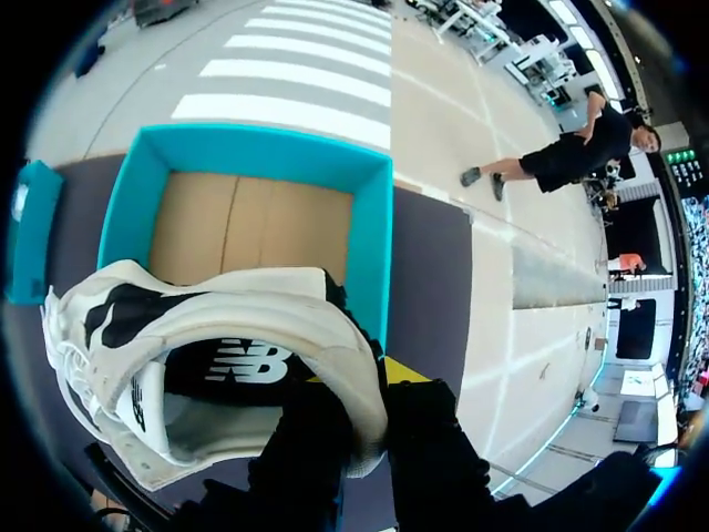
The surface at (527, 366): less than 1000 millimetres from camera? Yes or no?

no

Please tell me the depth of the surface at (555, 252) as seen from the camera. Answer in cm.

The surface at (555, 252) appears at a camera distance of 243.0 centimetres.

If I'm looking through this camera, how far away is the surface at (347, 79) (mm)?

Looking through the camera, the surface at (347, 79) is about 1269 millimetres away.

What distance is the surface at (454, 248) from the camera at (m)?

Along the camera's viewing axis, the surface at (454, 248) is 0.519 metres out.

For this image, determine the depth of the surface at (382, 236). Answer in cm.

The distance from the camera to the surface at (382, 236) is 28.8 centimetres.

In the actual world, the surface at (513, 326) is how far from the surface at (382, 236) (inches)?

Going straight from the surface at (513, 326) to the surface at (382, 236) covers 83.5 inches.

